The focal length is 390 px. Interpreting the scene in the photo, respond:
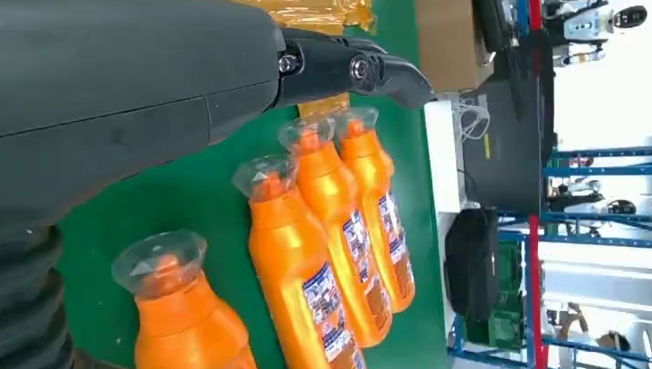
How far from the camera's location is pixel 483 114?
103.5 centimetres

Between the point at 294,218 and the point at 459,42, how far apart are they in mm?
581

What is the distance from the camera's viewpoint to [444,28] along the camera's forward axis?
0.765 meters

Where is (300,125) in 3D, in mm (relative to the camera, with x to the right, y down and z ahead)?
(-27, -64, 422)

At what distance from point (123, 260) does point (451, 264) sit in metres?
0.891

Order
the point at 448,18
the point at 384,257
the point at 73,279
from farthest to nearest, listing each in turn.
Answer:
the point at 448,18 → the point at 384,257 → the point at 73,279

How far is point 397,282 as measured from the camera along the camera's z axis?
0.545 m

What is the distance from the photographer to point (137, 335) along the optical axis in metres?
0.291

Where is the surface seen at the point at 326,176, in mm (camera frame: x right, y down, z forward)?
(1, -8, 414)

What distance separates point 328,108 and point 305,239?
0.219 meters

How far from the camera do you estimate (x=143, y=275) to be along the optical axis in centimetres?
25.1

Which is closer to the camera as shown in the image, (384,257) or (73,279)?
(73,279)

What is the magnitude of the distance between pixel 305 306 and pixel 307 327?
2.3 centimetres

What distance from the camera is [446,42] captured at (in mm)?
774

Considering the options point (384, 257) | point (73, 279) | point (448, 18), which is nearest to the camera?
point (73, 279)

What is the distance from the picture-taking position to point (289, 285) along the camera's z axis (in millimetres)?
365

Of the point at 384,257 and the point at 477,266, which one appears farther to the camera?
the point at 477,266

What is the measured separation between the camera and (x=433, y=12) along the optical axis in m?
0.766

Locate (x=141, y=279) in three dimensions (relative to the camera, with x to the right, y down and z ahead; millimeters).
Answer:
(-120, 62, 251)

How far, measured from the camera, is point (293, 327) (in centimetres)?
37.8

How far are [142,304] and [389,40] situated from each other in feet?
1.970

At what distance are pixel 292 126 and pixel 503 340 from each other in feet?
10.106
